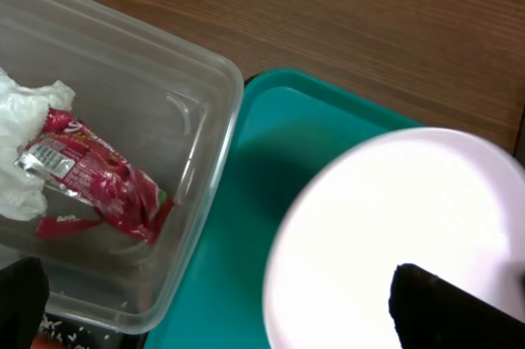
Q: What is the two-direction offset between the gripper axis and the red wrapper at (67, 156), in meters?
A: left 0.105 m, down 0.042 m
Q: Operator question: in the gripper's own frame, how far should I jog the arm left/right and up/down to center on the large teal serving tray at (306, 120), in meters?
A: right 0.083 m, down 0.057 m
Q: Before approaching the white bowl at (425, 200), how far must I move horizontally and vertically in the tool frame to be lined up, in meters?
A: right 0.131 m, down 0.057 m
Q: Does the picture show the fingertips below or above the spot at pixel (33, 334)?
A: above
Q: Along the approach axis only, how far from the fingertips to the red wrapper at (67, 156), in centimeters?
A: 15.1 cm
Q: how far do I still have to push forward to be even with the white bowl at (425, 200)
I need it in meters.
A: 0.120 m
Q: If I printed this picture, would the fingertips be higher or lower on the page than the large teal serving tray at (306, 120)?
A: lower
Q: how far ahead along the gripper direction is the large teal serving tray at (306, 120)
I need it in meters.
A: 0.256 m
